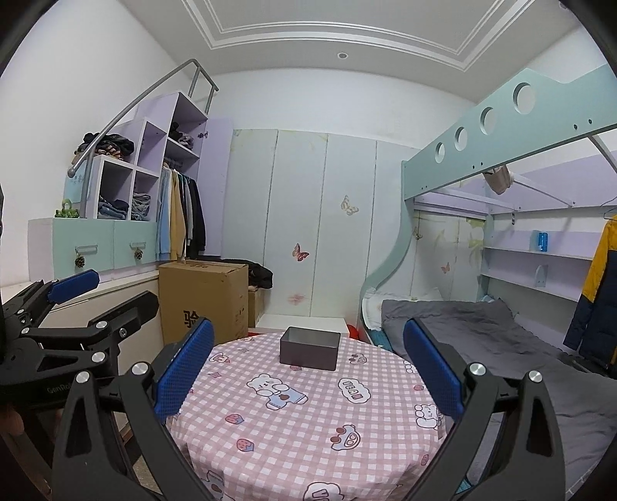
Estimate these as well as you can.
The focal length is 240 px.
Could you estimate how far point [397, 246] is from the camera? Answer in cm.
173 cm
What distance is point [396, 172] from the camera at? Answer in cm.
172 cm
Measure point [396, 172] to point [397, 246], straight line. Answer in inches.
23 in
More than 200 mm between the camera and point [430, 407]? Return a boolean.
true
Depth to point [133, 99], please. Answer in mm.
1061 mm
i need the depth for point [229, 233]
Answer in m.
1.78 m
